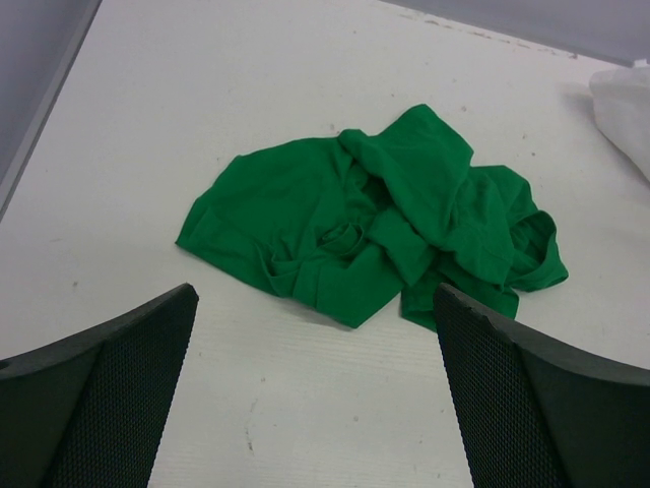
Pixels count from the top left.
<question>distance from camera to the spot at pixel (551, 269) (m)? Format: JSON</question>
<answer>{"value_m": 0.414}</answer>
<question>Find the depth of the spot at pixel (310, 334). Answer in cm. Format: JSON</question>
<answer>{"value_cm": 38.4}</answer>
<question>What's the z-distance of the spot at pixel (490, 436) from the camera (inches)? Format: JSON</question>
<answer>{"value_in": 3.8}</answer>
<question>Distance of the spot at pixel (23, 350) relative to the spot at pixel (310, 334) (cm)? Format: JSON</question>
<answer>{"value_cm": 24.7}</answer>
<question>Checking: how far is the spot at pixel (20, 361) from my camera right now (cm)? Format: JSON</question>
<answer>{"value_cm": 7.5}</answer>
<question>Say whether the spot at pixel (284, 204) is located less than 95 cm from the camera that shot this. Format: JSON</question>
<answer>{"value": true}</answer>
